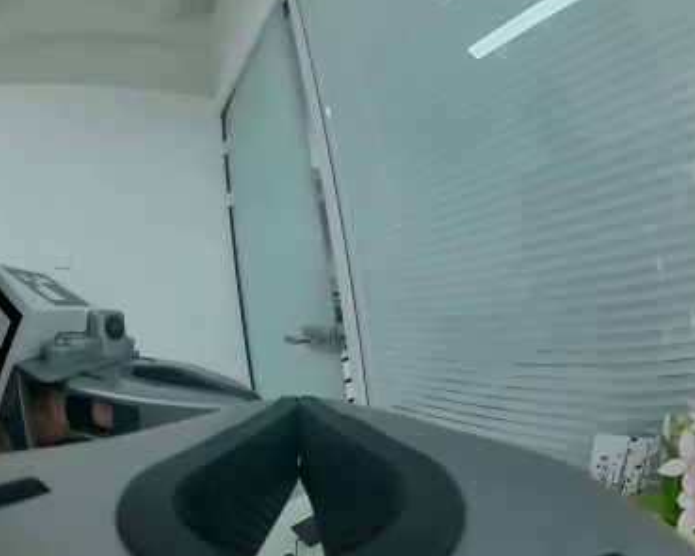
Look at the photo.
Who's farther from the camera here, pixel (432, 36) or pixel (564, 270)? That would be pixel (432, 36).
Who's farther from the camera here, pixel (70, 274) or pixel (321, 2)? That would be pixel (70, 274).
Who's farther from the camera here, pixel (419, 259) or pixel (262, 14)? That would be pixel (262, 14).
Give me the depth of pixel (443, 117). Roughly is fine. The camera is 21 in from pixel (443, 117).
